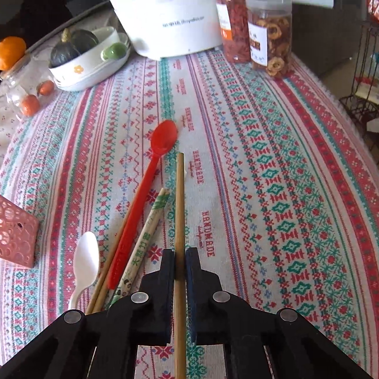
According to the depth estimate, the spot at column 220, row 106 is 26 centimetres from the camera.
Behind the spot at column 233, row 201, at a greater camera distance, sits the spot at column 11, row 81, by 11 centimetres.
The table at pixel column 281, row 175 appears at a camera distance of 19 centimetres.
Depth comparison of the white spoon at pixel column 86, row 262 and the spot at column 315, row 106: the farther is the spot at column 315, row 106.
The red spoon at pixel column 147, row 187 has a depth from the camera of 21 centimetres.
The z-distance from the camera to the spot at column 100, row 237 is 20 centimetres.
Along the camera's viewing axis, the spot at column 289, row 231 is 17 centimetres out.
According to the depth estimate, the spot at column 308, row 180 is 19 centimetres from the camera.
